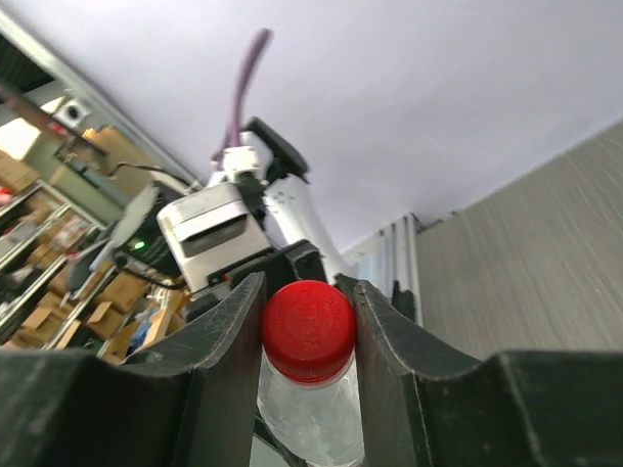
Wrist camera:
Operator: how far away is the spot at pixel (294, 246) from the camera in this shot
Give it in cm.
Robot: 27.2 cm
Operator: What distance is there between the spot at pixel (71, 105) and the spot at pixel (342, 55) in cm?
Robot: 48.5 cm
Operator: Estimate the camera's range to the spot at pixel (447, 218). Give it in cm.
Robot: 71.8 cm
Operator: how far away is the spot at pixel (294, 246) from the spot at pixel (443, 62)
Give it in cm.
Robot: 50.0 cm
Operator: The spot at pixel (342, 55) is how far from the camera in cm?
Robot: 64.4 cm
